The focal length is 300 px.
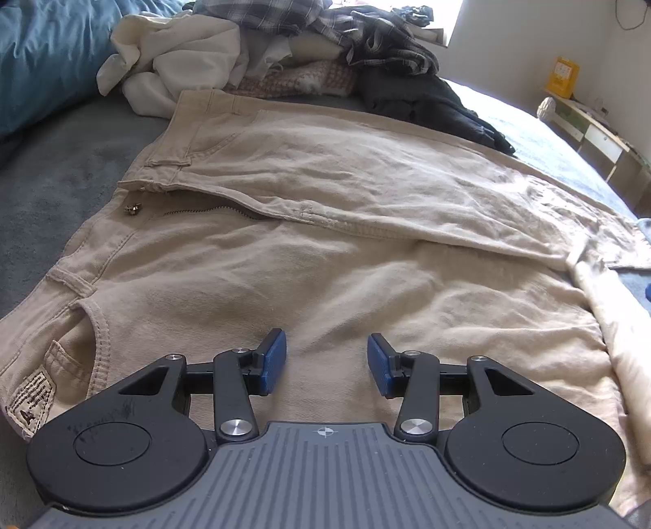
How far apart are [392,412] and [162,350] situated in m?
0.12

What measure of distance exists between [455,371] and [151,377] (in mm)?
99

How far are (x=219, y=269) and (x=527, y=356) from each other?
0.21m

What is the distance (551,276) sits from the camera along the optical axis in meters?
0.24

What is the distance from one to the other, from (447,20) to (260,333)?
6.657ft

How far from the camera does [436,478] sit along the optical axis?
0.05 meters

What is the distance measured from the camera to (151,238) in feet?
0.59

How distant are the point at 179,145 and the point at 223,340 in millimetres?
219

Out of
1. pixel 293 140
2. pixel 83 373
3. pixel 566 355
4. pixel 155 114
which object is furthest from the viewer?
pixel 155 114

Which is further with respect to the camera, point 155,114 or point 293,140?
point 155,114

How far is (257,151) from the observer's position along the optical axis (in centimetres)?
25.6

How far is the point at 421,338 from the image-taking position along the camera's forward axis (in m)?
0.17

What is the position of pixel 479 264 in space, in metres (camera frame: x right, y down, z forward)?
(0.121, -0.005, 0.222)

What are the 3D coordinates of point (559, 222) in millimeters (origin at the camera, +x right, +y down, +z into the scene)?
(307, -63, 317)

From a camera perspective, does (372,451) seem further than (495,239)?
No

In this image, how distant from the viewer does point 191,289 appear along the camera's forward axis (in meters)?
0.16

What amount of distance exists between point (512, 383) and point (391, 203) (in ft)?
0.60

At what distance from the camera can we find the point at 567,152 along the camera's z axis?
2.318ft

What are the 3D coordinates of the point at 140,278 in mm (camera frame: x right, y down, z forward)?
(-112, 5, 162)

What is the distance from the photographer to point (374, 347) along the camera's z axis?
133 mm

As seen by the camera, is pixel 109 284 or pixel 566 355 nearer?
pixel 109 284

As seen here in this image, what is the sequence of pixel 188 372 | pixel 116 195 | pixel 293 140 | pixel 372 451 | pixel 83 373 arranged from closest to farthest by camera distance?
pixel 372 451 → pixel 188 372 → pixel 83 373 → pixel 116 195 → pixel 293 140

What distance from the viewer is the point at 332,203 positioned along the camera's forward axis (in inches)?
8.88
